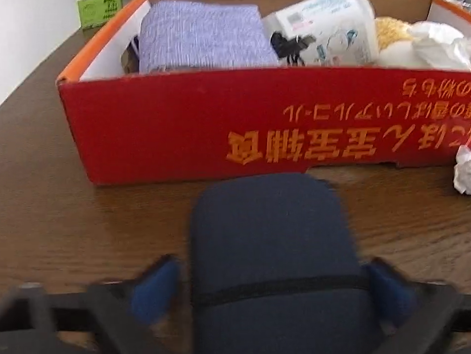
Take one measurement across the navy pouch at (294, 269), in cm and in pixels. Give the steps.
Physical span: about 6.7 cm
Edge pixels: (189, 271), (366, 268)
Span in the image = sqrt((366 - 189)^2 + (271 - 268)^2) = 177 px
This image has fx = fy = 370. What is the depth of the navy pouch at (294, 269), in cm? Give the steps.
Distance from the camera = focal length * physical span / span in the image = 370 * 6.7 / 177 = 14.0 cm
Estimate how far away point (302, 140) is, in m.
0.200
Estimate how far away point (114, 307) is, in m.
0.080
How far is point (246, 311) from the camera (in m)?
0.117
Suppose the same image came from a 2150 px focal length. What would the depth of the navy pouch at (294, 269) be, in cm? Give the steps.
Distance from the camera = focal length * physical span / span in the image = 2150 * 6.7 / 177 = 81.4 cm
